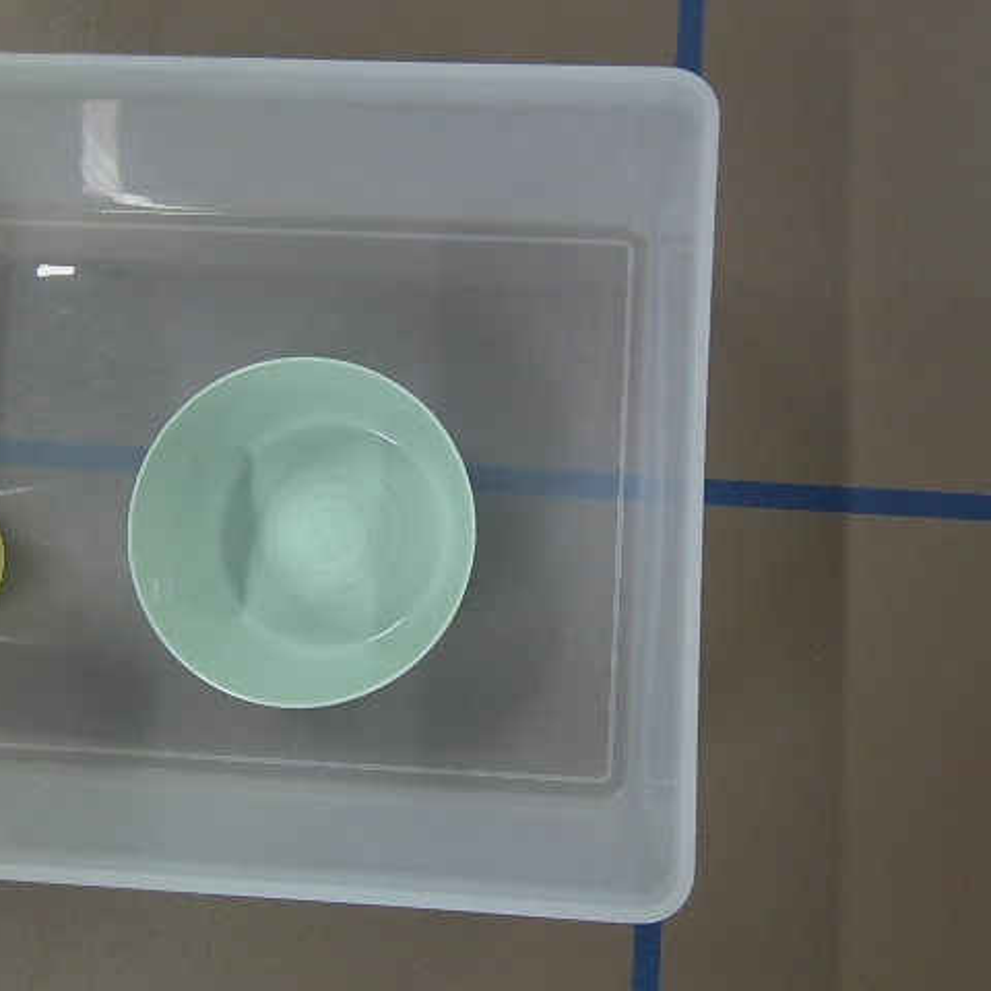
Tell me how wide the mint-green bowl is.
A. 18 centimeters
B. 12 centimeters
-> B
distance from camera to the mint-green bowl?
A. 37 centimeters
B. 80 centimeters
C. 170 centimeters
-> A
